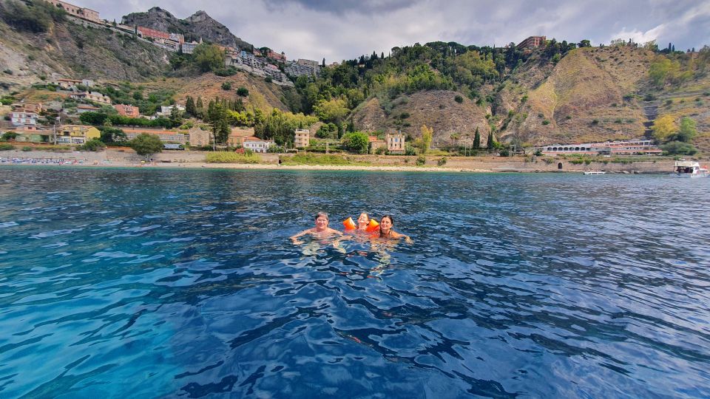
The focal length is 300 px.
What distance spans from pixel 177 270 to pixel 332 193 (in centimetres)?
1859

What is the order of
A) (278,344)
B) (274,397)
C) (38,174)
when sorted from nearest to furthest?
(274,397), (278,344), (38,174)

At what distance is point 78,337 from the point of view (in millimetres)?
4801

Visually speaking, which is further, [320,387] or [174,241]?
[174,241]

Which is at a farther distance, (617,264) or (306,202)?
(306,202)

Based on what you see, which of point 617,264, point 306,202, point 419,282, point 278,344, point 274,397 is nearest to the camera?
point 274,397

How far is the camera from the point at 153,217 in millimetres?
14633

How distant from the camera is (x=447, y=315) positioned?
578 cm

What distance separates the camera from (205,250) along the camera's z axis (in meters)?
9.71

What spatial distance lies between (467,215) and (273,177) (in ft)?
112

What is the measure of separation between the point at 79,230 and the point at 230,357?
11.5m

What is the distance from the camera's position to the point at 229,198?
22.0m

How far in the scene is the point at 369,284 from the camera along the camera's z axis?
7184mm

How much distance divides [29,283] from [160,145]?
260ft

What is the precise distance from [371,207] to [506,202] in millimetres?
11258

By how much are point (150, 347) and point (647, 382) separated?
280 inches

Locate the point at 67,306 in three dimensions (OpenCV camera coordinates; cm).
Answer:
(-552, 205, 577)

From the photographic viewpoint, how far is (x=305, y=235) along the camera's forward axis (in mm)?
11648

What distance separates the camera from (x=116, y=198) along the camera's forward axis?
20.4m

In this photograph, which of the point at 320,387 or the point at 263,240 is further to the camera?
the point at 263,240

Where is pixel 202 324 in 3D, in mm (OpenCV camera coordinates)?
(-2664, 2174, 5242)

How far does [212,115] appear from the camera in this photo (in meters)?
77.2

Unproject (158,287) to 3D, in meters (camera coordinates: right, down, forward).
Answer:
(-4.43, 2.00, 6.79)
